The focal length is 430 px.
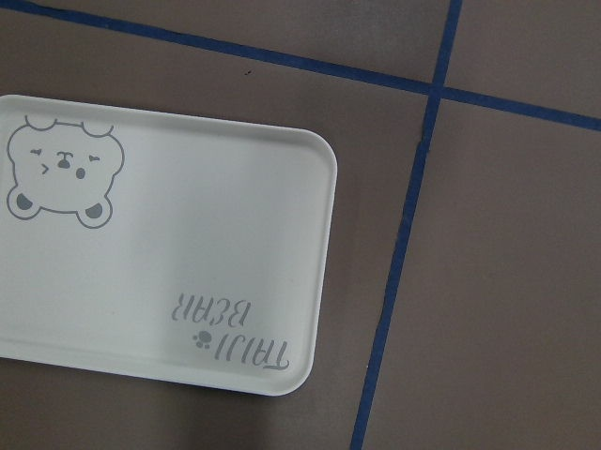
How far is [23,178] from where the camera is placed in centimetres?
37.3

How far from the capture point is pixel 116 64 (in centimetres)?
37.3

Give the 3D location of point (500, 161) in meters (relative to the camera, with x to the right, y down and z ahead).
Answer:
(0.167, -0.052, 0.366)

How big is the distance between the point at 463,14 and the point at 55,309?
0.430 m

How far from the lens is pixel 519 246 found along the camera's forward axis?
0.366 metres

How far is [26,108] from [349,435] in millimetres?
394

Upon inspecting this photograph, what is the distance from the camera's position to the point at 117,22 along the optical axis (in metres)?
0.373

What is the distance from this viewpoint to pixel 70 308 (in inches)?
14.68

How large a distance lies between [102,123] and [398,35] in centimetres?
26.3

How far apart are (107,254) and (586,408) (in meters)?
0.428

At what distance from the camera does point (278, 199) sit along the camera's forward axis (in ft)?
1.209

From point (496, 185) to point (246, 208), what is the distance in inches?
8.35

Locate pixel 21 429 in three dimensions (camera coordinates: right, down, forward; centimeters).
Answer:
(-24.5, 18.0, 37.6)

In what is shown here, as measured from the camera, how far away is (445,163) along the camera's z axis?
367 millimetres

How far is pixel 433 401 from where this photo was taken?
36.8 cm

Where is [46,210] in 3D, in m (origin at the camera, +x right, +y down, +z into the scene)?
(-0.220, -0.011, 0.373)

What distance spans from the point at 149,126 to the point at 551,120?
34.0 centimetres

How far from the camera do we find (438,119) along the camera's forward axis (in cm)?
36.7
